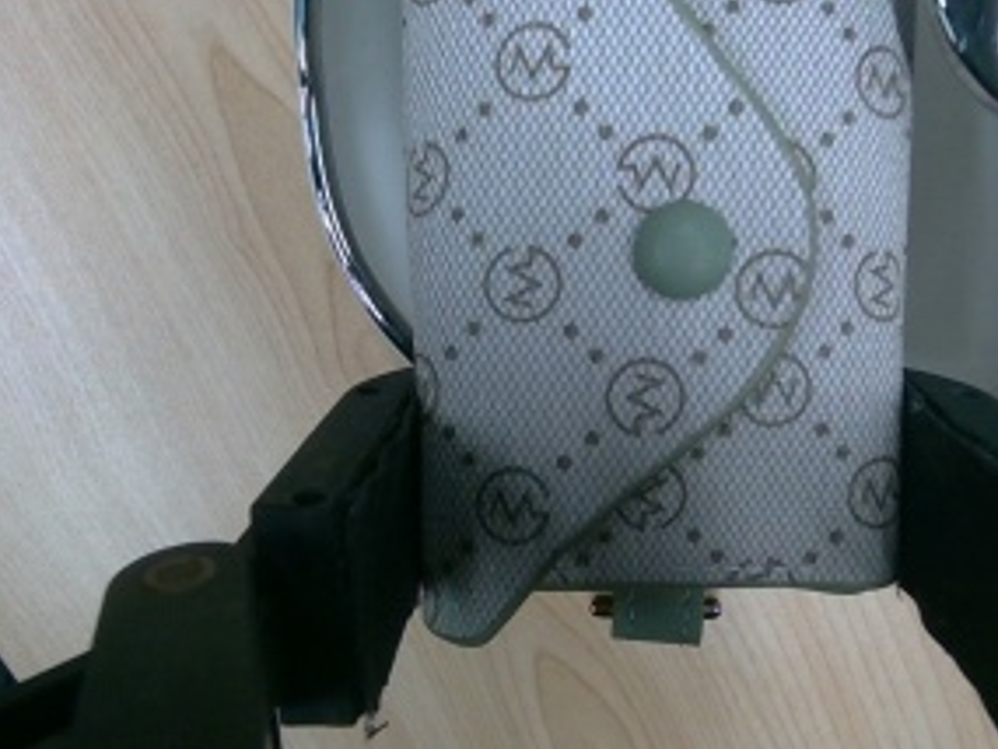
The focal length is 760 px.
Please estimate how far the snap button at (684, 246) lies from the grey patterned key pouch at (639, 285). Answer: 0.6 centimeters.
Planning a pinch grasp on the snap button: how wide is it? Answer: 1.1 centimeters.
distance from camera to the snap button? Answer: 8.0 centimeters.
